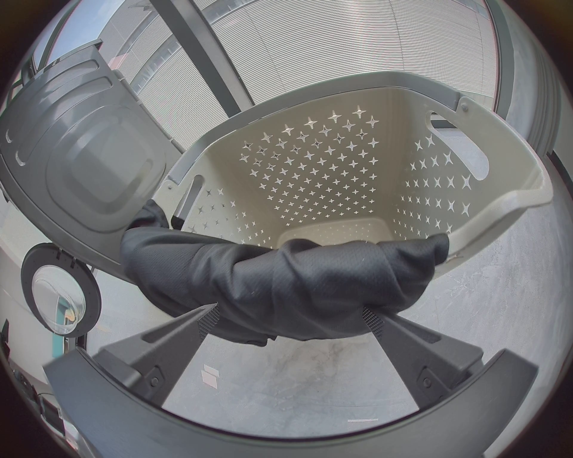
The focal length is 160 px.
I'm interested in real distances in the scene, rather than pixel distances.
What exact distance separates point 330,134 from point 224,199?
231 millimetres

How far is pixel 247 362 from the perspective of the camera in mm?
318

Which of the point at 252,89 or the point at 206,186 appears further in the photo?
the point at 252,89

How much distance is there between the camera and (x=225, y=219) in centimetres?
29.6

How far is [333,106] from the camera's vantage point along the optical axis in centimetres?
19.7

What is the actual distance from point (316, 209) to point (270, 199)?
0.396ft

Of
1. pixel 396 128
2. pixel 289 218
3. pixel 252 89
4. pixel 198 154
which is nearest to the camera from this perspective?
pixel 396 128

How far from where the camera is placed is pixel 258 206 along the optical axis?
371 mm

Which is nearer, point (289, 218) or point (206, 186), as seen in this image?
point (206, 186)

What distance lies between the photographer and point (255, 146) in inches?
10.33

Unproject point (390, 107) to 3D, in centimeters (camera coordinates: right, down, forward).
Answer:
(15.4, -18.2, 16.8)

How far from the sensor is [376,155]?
0.819ft

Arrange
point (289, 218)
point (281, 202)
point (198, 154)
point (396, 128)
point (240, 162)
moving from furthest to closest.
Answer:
point (289, 218)
point (281, 202)
point (240, 162)
point (198, 154)
point (396, 128)

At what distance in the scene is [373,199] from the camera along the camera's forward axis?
1.121 feet

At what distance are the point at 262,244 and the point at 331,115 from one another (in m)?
0.320

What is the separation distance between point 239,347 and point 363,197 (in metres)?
0.506

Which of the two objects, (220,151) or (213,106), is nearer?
(220,151)

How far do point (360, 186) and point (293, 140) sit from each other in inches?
6.97

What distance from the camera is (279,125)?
230mm

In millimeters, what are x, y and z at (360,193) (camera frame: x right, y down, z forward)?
(168, -81, 334)

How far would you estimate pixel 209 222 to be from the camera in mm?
261

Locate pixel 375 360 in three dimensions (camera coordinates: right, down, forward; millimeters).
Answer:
(183, 274, 233)

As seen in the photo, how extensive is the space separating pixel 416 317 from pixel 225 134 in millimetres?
525
